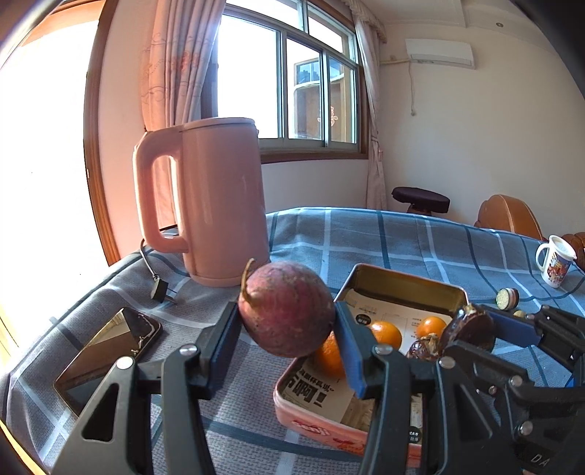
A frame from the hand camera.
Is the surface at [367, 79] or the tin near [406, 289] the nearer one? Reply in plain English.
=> In the depth comparison of the surface at [367, 79] and the tin near [406, 289], the closer one is the tin near [406, 289].
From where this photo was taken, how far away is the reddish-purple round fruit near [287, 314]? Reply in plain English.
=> The range from the camera to the reddish-purple round fruit near [287, 314] is 0.09 m.
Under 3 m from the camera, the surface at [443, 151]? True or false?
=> True
